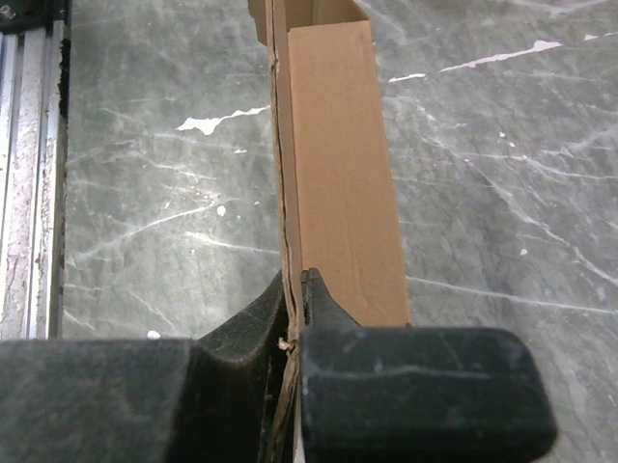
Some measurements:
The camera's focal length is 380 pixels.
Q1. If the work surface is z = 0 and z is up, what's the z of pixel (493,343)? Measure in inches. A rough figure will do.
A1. Its height is 9 in.

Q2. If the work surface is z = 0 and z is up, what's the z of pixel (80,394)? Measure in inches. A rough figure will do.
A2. Its height is 10 in.

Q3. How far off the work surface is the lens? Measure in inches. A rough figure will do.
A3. It's 11 in up.

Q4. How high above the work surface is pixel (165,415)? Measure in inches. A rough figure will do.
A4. It's 10 in up.

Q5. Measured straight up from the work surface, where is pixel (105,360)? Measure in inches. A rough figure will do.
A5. Its height is 10 in.

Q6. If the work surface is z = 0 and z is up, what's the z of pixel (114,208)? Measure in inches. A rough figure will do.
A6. It's 0 in up.

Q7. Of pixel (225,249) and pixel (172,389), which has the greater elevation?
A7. It's pixel (172,389).

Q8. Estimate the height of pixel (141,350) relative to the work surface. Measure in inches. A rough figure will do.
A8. It's 9 in up.

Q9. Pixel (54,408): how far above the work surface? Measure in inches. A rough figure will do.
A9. It's 10 in up.

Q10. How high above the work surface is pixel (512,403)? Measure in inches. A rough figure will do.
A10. It's 9 in up.

